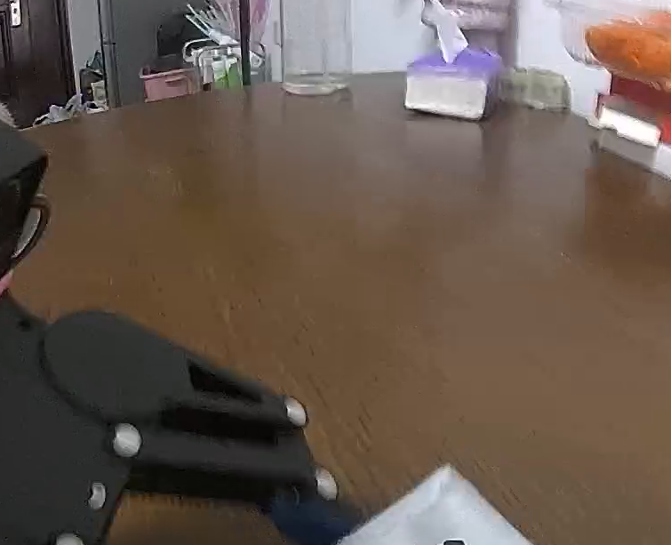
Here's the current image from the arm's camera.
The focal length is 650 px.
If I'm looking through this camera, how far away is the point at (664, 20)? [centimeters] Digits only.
57.7
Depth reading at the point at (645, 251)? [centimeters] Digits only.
43.3
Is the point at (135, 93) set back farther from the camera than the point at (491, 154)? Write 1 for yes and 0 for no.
1
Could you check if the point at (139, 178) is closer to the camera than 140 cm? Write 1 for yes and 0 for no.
1
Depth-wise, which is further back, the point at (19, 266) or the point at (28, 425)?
point at (19, 266)
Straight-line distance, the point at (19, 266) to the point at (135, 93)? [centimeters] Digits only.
247.3
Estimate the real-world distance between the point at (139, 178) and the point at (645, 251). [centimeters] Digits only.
44.5
